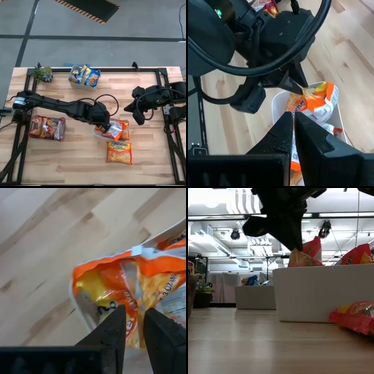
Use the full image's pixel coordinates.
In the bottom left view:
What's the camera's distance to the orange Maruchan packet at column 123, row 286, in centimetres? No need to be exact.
roughly 12 cm

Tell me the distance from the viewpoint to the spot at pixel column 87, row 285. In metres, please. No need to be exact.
roughly 0.13 m

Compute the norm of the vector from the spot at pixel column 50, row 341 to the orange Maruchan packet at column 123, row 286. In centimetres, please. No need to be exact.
roughly 15 cm

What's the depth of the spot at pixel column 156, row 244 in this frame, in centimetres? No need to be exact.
roughly 22 cm

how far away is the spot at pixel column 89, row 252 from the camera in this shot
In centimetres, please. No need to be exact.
roughly 24 cm

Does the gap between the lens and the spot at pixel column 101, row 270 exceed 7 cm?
yes

